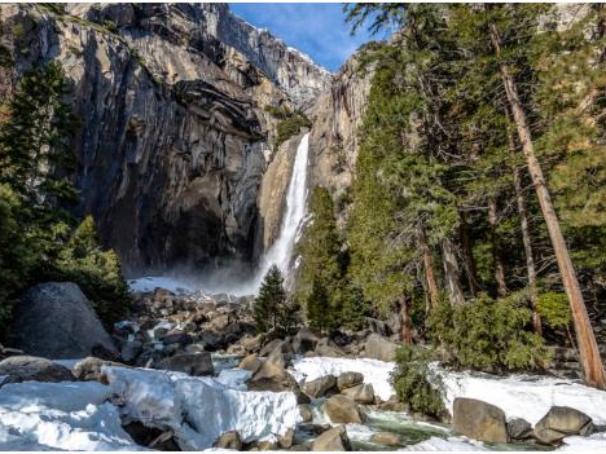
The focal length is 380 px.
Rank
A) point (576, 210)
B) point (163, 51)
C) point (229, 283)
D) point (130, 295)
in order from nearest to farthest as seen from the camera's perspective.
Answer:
1. point (576, 210)
2. point (130, 295)
3. point (229, 283)
4. point (163, 51)

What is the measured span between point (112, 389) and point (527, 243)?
1309 centimetres

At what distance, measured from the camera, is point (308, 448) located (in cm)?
749

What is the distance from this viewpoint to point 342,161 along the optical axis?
121 ft

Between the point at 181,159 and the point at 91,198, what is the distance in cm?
1332

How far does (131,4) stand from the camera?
57.0 meters

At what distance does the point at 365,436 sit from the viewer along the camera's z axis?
27.1 ft

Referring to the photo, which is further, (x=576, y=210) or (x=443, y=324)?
(x=443, y=324)

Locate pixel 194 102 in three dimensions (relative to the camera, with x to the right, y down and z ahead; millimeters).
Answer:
(-15163, -17344, 53045)

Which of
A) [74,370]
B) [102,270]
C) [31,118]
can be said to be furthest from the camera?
[102,270]

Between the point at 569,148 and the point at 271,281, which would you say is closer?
the point at 569,148

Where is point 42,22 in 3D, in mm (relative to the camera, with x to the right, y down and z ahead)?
(-25539, -19996, 36426)

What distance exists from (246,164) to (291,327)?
1384 inches

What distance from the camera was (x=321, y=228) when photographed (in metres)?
21.9

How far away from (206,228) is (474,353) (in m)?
42.7

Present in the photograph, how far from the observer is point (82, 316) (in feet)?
43.1

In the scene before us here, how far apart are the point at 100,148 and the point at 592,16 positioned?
41.3 metres

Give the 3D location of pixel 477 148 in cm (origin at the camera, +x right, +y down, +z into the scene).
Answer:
(698, -318, 1585)

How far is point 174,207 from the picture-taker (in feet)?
159

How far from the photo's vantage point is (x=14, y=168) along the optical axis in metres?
16.7

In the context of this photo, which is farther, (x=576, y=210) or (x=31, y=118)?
(x=31, y=118)

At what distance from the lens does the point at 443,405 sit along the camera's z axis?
958cm

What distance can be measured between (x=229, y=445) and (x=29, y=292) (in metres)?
10.3
